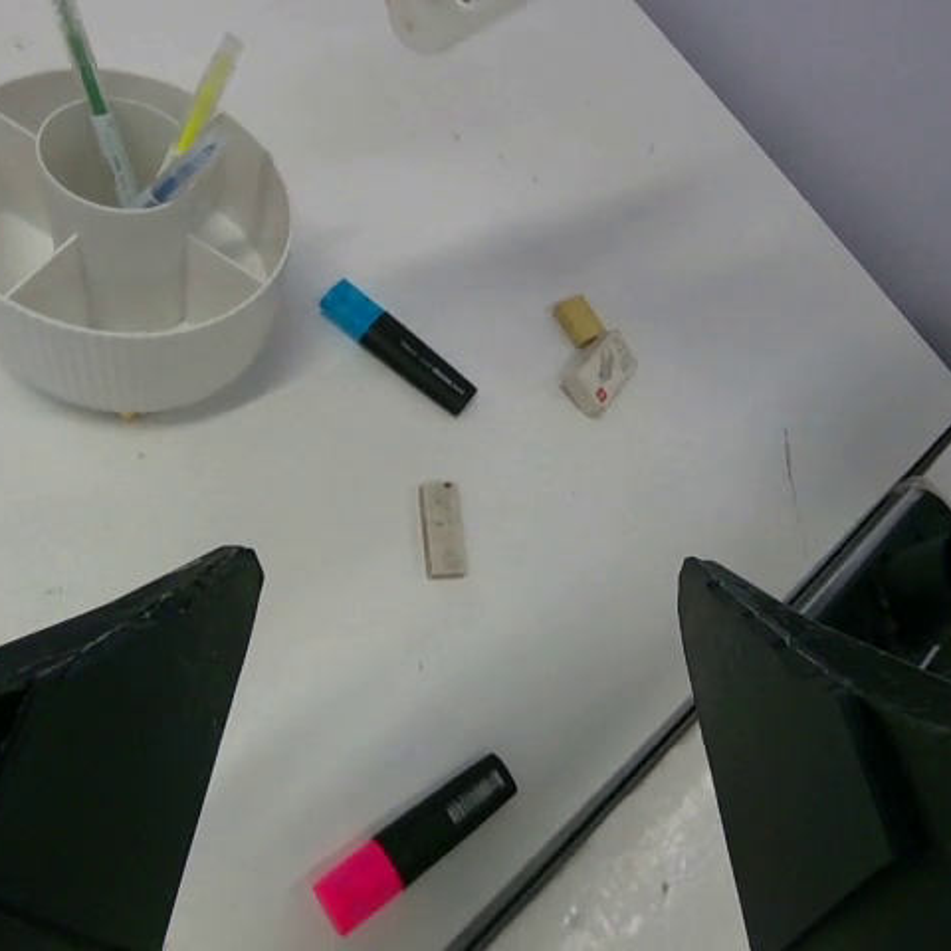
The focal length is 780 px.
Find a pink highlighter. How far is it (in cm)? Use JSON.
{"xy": [409, 846], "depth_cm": 35.3}
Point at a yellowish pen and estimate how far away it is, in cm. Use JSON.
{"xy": [220, 68], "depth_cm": 31.6}
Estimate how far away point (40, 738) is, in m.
0.08
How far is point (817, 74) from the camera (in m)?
0.68
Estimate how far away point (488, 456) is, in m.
0.47
